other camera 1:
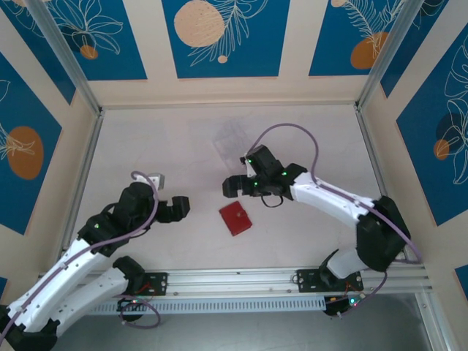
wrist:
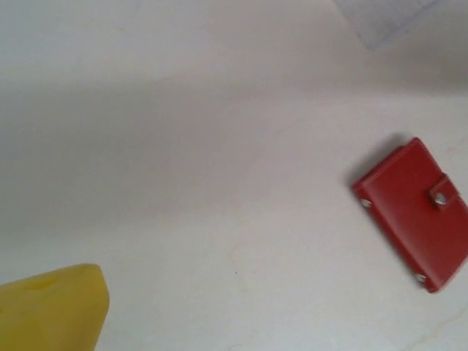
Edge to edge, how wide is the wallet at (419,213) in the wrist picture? Looks like 0.11 m.
